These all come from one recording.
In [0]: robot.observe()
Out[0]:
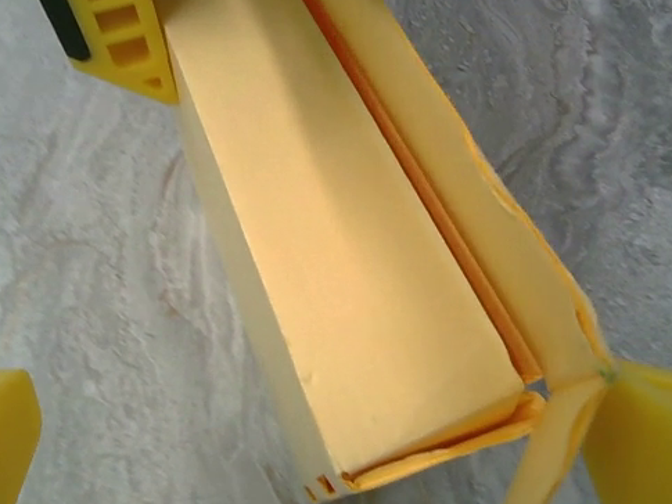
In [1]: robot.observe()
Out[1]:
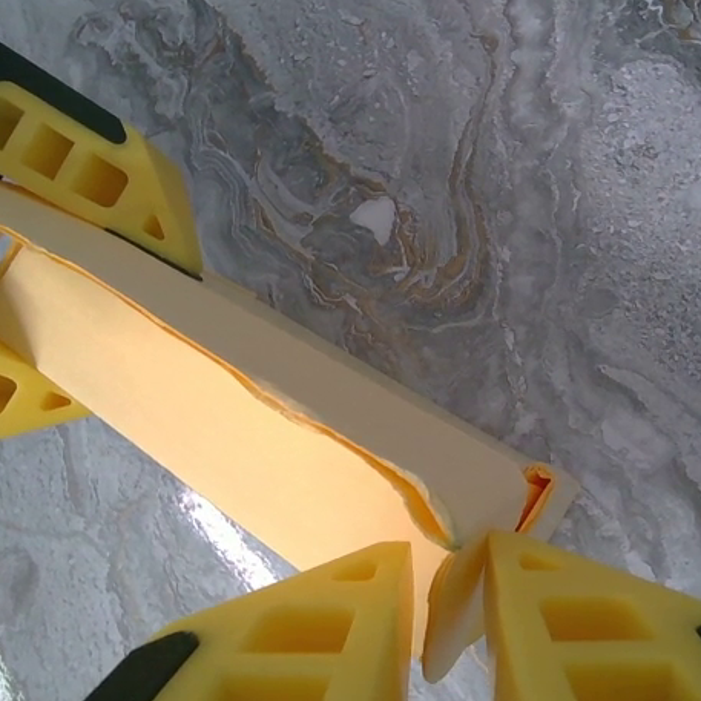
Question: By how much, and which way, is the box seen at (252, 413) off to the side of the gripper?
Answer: Left 3.9 centimeters.

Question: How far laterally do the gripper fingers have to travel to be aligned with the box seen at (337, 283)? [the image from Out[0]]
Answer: Right 0.7 centimeters.

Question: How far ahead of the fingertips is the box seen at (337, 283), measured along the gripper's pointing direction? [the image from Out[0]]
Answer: About 2.2 centimeters.

